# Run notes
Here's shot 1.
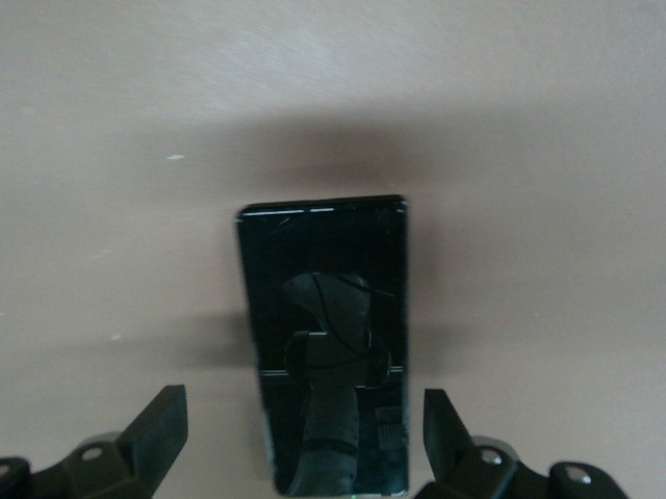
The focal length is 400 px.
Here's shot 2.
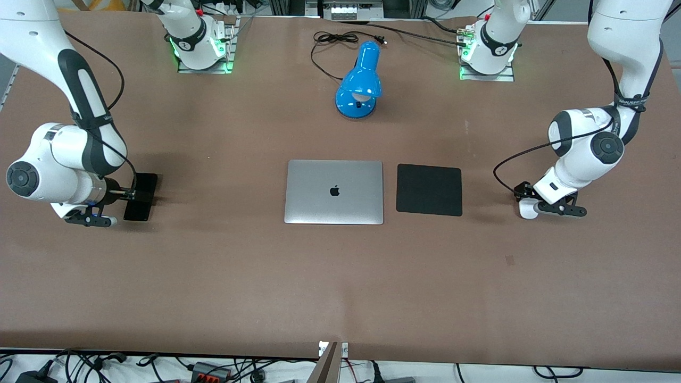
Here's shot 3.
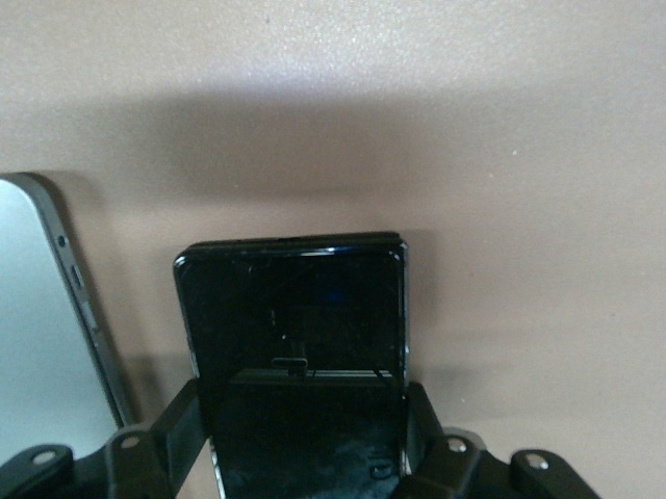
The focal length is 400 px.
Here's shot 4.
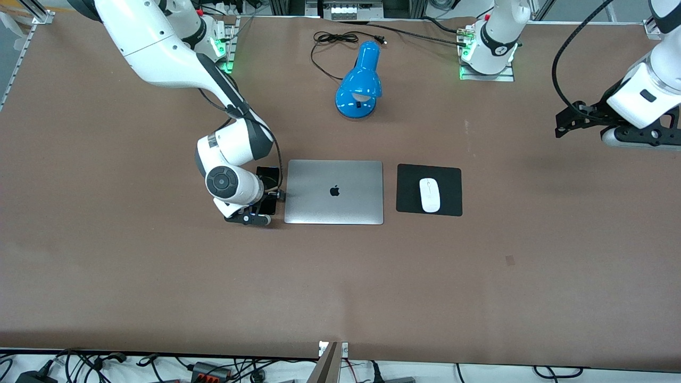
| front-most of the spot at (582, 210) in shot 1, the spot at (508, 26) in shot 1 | the spot at (508, 26) in shot 1 |
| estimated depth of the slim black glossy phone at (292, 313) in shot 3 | 128 millimetres |
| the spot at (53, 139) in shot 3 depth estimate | 115 millimetres |
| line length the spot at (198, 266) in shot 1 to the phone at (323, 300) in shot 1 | 58 millimetres |
